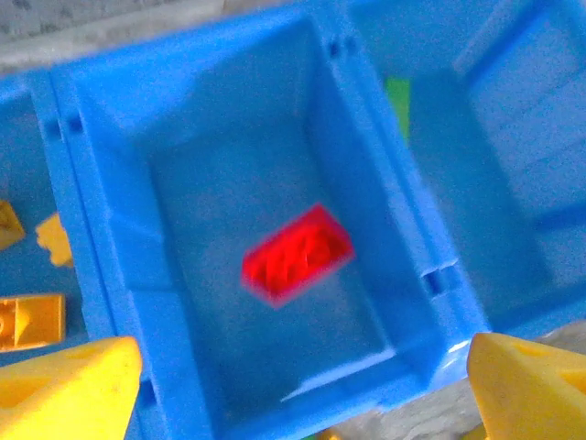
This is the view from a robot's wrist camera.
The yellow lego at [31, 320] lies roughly 22.0 cm from the fingertips.
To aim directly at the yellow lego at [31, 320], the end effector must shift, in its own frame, down.
